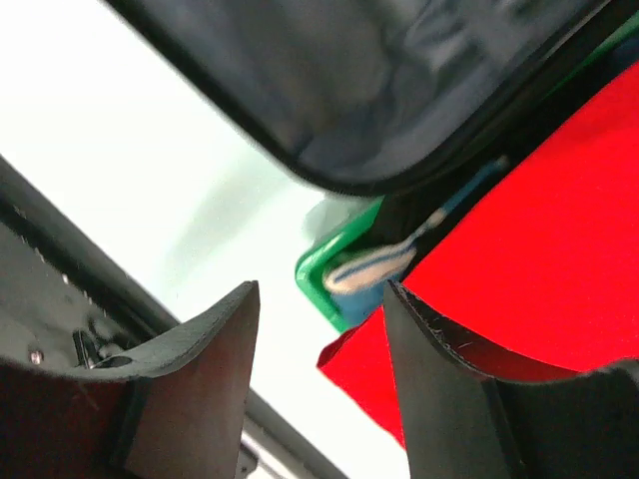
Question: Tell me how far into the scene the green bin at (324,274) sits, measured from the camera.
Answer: I'd estimate 28 cm.

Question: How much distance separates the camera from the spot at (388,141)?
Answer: Roughly 24 cm.

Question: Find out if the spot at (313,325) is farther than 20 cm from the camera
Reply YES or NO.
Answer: YES

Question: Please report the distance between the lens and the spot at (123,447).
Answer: It's roughly 5 cm from the lens.

